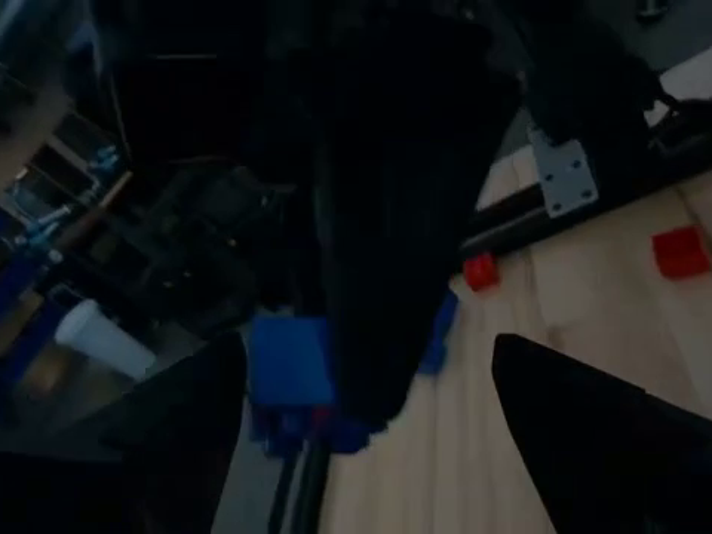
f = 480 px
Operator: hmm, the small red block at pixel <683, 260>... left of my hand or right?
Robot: To line up with the small red block at pixel <683, 260>, the gripper must shift right.
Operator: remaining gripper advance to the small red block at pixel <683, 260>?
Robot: For the fingertips to be even with the small red block at pixel <683, 260>, the arm must advance 26.0 cm.
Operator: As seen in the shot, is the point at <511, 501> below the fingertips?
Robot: Yes.
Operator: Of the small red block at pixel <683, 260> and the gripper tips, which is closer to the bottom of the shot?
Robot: The gripper tips are closer to the bottom edge than the small red block at pixel <683, 260>.
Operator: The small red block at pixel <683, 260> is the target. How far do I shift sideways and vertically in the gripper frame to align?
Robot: To line the gripper up with the small red block at pixel <683, 260> in its own frame, it should move 26.1 cm to the right and 6.4 cm down.
